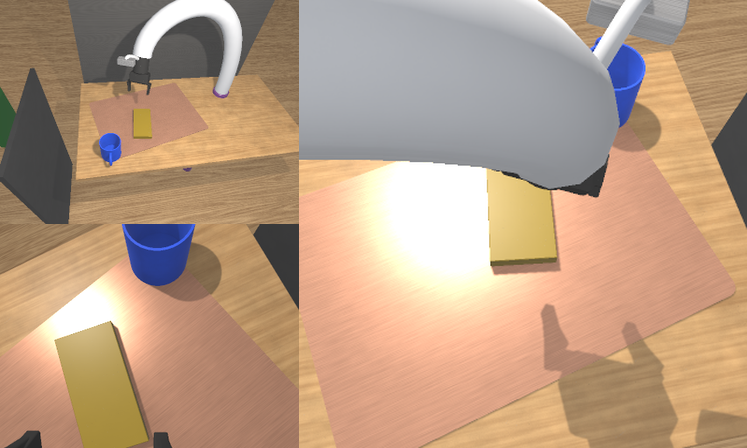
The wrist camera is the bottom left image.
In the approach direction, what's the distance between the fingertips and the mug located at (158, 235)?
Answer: 24.8 centimetres.
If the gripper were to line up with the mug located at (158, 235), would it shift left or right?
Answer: Right.
